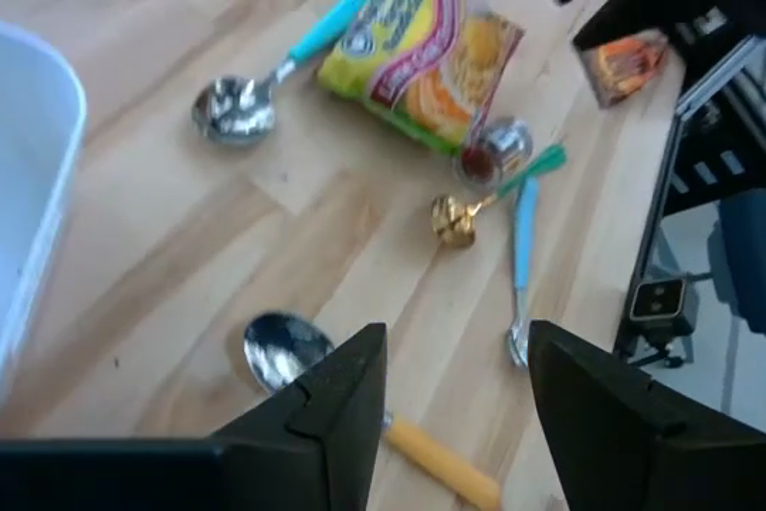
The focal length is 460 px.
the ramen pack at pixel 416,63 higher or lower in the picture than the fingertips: Higher.
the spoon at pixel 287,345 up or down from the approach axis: Down.
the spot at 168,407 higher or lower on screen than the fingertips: Lower.
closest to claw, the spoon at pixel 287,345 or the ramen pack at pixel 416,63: The spoon.
